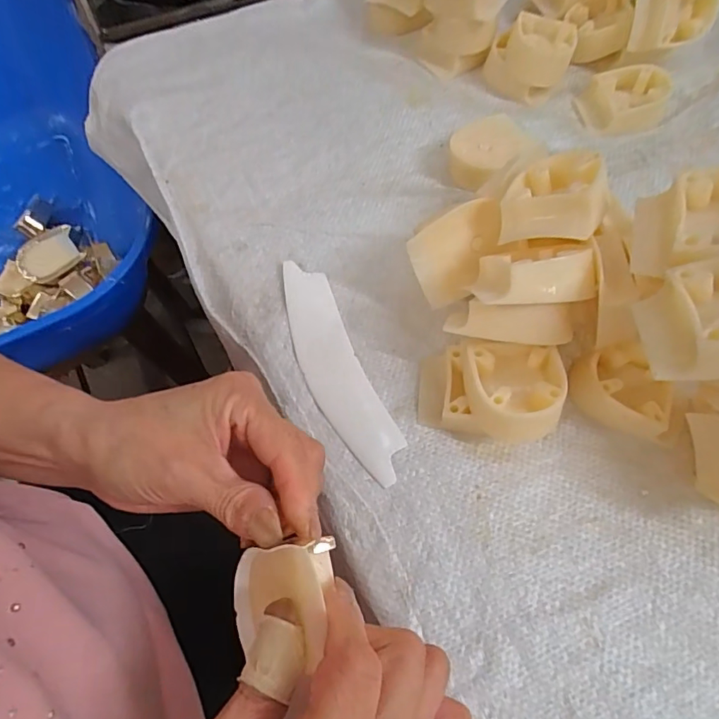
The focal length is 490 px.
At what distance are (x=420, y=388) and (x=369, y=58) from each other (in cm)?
31.2

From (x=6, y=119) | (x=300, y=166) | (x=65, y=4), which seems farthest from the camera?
(x=6, y=119)

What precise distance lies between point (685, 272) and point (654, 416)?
0.301 ft

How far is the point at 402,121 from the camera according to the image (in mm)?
394

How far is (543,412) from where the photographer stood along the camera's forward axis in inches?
9.41

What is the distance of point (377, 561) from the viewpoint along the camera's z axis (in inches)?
9.76

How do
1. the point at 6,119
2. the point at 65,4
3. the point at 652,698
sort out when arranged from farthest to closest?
the point at 6,119
the point at 65,4
the point at 652,698

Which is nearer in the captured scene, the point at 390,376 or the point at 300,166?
the point at 390,376

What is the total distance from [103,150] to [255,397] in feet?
1.11

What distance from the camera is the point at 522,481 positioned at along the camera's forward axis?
265mm

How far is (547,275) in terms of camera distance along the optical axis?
233mm

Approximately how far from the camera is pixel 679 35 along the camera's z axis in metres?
0.40

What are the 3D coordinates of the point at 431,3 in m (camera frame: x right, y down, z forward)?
(0.057, -0.278, 0.402)

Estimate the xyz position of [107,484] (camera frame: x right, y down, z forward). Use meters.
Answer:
(-0.106, 0.053, 0.201)

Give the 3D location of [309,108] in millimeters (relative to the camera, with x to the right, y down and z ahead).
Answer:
(-41, -200, 404)

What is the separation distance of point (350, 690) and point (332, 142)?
0.36m

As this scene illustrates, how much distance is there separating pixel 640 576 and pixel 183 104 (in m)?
0.46

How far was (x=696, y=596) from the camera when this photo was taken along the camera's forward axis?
0.774ft

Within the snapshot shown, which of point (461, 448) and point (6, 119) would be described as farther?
point (6, 119)

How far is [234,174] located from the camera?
1.227 ft

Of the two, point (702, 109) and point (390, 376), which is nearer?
point (390, 376)

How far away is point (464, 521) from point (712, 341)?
0.456 ft

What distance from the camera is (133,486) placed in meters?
0.20
